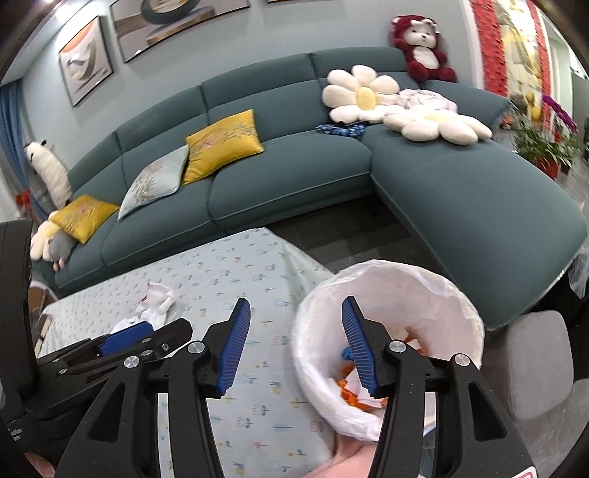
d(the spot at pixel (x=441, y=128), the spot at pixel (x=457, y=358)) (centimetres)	91.4
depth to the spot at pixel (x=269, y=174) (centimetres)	85.0
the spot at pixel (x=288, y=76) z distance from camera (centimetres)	111.0
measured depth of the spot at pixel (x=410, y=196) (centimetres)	60.8
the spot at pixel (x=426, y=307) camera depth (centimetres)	32.2
